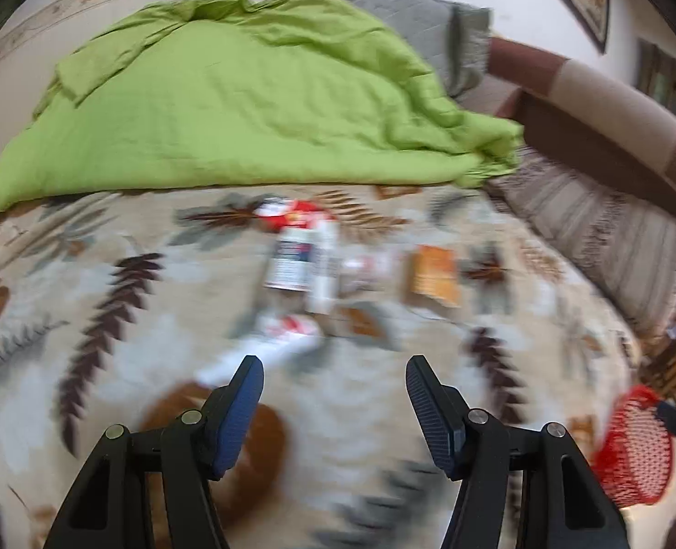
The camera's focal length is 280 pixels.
Prompt: At what distance from the camera does the point at x=548, y=343 appear?
Response: 282 mm.

Prompt: Depth estimate for the point at x=422, y=503, please.
Response: It's 143 mm away.

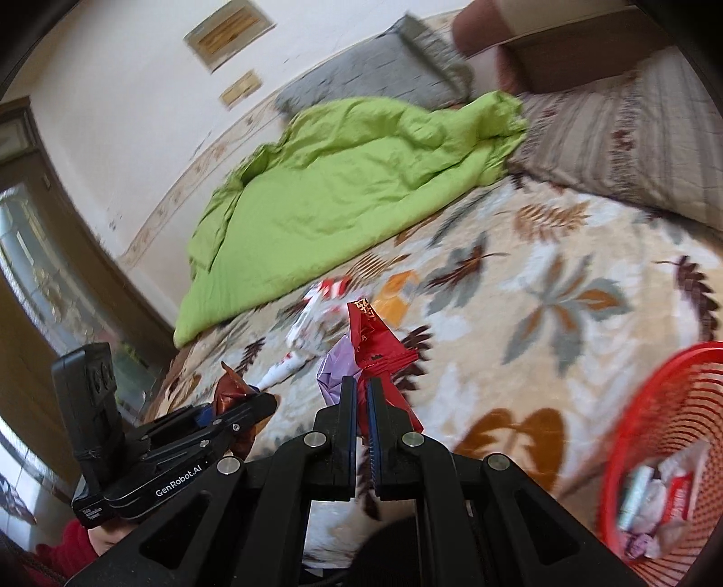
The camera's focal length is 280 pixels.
Prompt: At what distance from the camera does the point at x=478, y=173 appear?
Response: 540 mm.

Prompt: Depth estimate for the point at x=397, y=323, please.
Response: It's 385 mm away.

